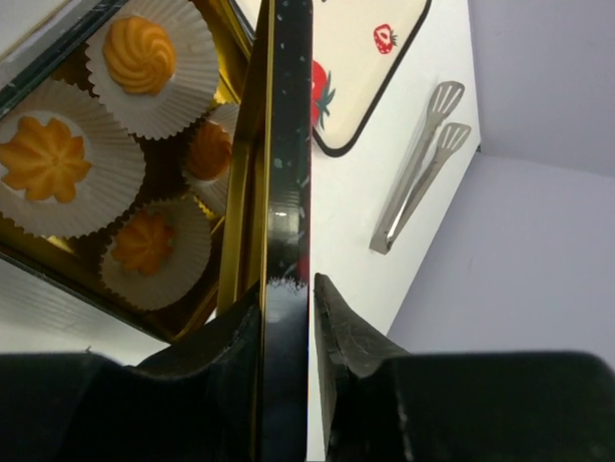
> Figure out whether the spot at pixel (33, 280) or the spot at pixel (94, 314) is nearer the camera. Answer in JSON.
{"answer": "spot at pixel (33, 280)"}
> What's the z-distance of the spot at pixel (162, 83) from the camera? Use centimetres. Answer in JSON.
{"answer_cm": 23.3}
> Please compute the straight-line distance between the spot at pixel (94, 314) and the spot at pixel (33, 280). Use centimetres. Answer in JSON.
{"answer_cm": 4.8}
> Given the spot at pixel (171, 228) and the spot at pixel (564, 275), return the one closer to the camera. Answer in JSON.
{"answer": "spot at pixel (171, 228)"}
